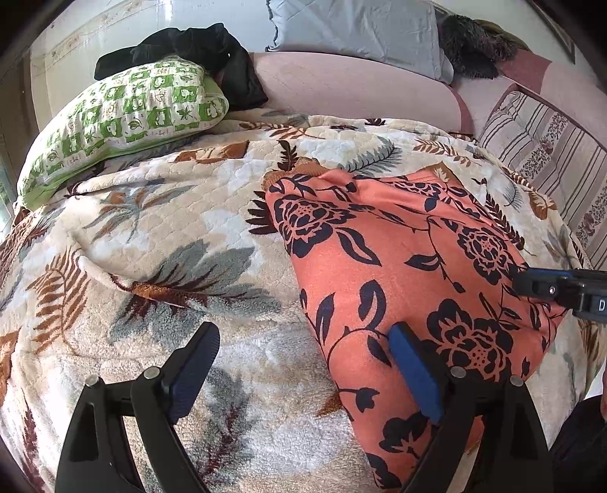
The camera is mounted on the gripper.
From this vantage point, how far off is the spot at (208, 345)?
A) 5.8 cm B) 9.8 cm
B) 9.8 cm
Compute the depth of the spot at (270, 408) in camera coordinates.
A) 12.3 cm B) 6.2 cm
A) 12.3 cm
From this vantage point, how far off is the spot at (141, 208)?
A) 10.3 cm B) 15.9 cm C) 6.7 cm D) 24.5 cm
D) 24.5 cm
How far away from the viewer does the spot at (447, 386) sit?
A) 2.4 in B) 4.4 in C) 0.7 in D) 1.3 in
A) 2.4 in
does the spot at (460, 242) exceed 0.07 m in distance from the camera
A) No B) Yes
B) Yes
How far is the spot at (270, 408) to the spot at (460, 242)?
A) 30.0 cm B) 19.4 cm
B) 19.4 cm
